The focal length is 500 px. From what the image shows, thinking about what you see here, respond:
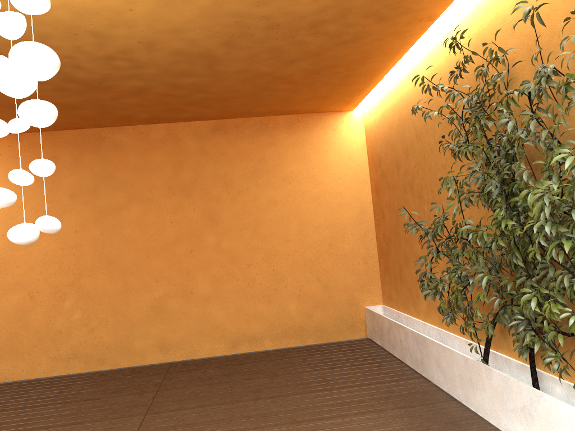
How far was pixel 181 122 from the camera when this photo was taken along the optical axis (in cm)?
638

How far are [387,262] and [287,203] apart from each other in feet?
4.85

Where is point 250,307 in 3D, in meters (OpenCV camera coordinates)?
(-0.47, 1.18, 6.35)

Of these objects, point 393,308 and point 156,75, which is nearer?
point 156,75

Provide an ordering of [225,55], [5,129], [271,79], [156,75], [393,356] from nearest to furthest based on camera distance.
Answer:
1. [5,129]
2. [225,55]
3. [156,75]
4. [271,79]
5. [393,356]

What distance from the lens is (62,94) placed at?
15.9 feet

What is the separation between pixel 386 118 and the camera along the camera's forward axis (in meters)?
5.72

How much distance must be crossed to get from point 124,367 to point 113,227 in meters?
1.73

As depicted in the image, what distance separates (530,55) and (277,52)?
2.07m

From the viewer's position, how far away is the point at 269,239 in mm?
6422

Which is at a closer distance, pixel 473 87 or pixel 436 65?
pixel 473 87

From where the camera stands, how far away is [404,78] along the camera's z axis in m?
5.06

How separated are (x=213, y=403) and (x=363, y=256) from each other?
9.65ft

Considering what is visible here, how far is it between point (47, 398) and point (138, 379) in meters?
0.90

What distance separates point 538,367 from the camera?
3212 mm

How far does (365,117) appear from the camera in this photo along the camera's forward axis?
6.56 m

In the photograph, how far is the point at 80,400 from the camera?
15.9 ft

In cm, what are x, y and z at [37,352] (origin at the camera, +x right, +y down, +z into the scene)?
(-303, 167, 604)

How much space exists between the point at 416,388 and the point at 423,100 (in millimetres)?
2581

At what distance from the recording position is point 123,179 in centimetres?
626

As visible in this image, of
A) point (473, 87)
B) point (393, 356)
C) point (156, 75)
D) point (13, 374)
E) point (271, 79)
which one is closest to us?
point (473, 87)

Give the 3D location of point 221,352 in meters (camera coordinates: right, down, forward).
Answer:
(-0.83, 1.72, 6.28)
